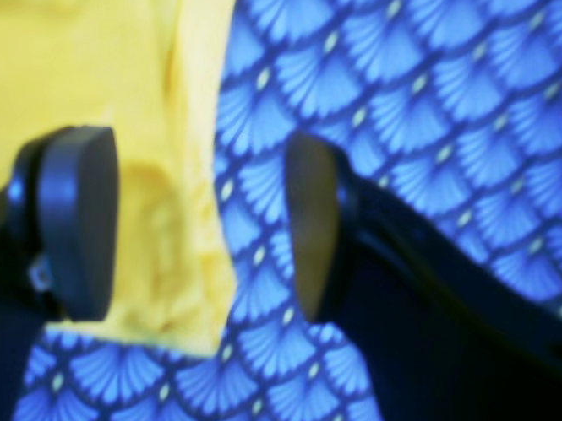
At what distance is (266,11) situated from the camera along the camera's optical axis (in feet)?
0.492

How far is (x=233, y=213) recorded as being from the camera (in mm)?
162

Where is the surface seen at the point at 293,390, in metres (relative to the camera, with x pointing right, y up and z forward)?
(0.004, -0.072, 0.192)

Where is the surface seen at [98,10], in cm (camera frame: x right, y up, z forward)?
(-5.4, 6.0, 12.9)

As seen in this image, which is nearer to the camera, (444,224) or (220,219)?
(220,219)

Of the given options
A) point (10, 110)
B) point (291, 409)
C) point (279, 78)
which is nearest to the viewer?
point (10, 110)

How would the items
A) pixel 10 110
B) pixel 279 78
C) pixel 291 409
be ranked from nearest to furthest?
1. pixel 10 110
2. pixel 279 78
3. pixel 291 409

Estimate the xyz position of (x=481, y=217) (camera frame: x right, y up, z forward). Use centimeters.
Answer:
(7.8, -0.2, 20.2)

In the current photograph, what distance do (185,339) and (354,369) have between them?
0.075 metres

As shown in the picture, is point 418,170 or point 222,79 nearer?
point 222,79

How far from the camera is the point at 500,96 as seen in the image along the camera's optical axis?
0.628ft

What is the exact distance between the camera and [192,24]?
13.9 cm

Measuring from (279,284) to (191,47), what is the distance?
0.091 m

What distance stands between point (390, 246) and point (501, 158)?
0.137m

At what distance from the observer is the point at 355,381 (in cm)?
20.3

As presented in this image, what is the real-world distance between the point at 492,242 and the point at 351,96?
0.089 m

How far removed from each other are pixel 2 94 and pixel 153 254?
69mm

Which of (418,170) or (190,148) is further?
(418,170)

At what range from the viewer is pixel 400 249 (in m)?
0.081

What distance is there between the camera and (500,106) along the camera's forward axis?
193 millimetres

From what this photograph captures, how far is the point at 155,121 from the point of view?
142 millimetres

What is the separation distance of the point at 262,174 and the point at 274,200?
1.1 centimetres

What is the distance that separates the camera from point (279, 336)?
183mm
